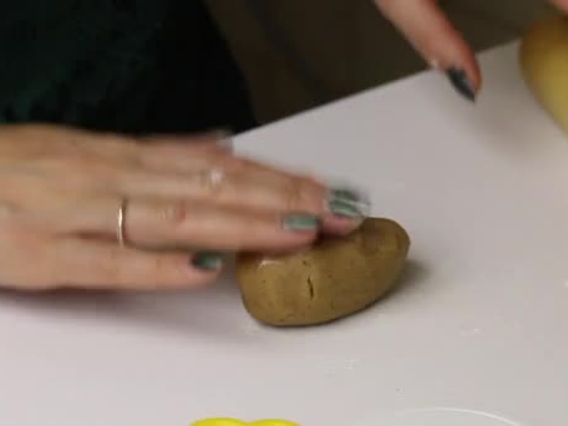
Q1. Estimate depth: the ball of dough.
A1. about 51.5 centimetres

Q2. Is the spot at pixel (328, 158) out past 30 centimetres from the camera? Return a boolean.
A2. true

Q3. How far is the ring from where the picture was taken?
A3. about 53.1 centimetres

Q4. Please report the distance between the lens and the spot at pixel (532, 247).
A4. about 55.1 centimetres

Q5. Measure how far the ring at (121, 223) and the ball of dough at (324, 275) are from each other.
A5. about 8.0 centimetres

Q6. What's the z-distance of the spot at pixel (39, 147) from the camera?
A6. about 56.8 centimetres

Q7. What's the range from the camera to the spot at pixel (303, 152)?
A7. about 60.5 centimetres

